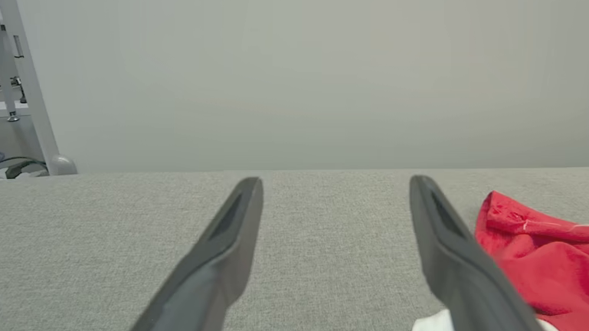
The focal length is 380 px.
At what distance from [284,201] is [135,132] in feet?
1.335

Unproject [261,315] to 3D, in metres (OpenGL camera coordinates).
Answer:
(-0.022, -0.102, -0.255)

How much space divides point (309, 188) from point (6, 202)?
0.994ft

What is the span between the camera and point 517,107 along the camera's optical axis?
2.115 ft

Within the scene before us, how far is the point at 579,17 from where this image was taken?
56.4 cm

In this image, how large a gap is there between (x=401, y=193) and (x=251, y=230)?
335 millimetres

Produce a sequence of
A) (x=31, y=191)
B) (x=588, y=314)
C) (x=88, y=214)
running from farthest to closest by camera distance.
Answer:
(x=31, y=191) → (x=88, y=214) → (x=588, y=314)

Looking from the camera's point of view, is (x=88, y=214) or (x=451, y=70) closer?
(x=88, y=214)

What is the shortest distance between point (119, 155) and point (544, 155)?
807mm

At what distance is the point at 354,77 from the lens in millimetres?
617

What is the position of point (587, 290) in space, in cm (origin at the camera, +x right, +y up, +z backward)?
(20.9, -8.9, -24.9)

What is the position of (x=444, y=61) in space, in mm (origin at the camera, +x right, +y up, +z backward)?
(249, 173, -603)

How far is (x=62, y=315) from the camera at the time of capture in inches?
9.99

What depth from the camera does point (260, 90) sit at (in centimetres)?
62.9

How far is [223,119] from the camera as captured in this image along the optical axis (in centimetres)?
65.6

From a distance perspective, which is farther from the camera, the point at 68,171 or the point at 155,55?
the point at 68,171

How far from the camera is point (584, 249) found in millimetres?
273

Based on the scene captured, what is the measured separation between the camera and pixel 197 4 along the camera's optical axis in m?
0.562

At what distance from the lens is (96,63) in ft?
1.993

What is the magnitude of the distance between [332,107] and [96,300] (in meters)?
0.472

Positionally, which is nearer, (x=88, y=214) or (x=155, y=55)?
(x=88, y=214)

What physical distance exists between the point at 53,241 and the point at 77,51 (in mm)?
394

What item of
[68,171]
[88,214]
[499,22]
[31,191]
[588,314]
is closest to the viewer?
[588,314]
